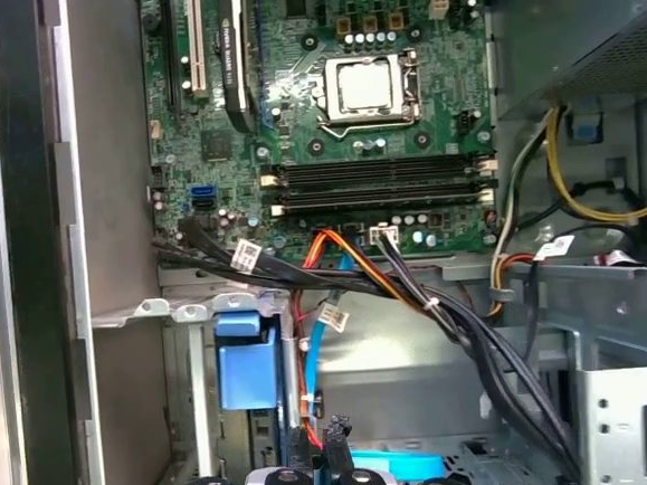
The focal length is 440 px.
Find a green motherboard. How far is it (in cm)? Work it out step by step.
Position in the image: (305, 116)
Opposite edges: (149, 130), (492, 130)
Span in pixels = 492 - 149 = 343 px
Actual span ~ 24.6 cm
Distance from the camera = focal length * actual span / span in pixels = 440 * 24.6 / 343 = 31.6 cm
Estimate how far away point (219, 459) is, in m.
0.19
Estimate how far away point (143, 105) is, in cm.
31.9
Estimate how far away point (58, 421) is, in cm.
16.7
